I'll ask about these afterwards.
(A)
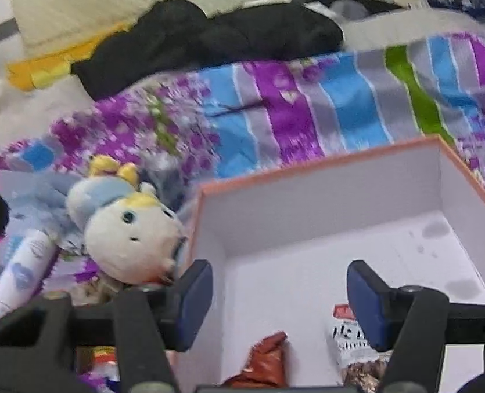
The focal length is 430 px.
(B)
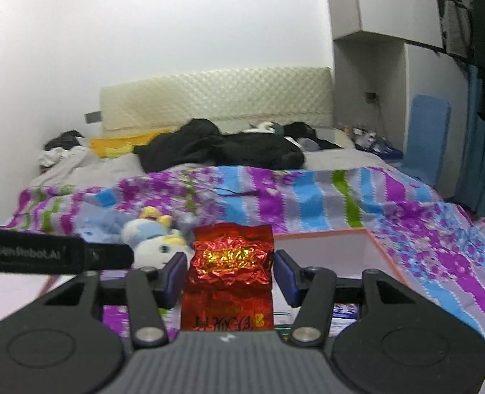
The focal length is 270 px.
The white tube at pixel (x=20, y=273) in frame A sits 59.8 cm from the camera.
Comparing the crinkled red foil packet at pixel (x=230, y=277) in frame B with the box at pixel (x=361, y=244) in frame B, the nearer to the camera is the crinkled red foil packet.
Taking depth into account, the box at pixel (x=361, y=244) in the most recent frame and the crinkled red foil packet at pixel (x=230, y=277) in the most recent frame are 45.8 cm apart.
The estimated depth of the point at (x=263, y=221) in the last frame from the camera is 75.9 cm.
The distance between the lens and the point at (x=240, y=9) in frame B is 172.0 cm.
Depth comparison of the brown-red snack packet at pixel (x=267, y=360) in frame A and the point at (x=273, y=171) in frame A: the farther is the point at (x=273, y=171) in frame A.
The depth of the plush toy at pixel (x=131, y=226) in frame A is 52.5 cm.
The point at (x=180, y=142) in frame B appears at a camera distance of 108.6 cm.
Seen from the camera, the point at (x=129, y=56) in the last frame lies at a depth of 180.5 cm.
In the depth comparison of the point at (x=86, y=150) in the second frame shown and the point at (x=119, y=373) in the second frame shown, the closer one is the point at (x=119, y=373) in the second frame shown.
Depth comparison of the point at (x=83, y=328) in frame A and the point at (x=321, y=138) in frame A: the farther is the point at (x=321, y=138) in frame A.
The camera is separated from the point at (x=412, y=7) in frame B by 123.1 cm.
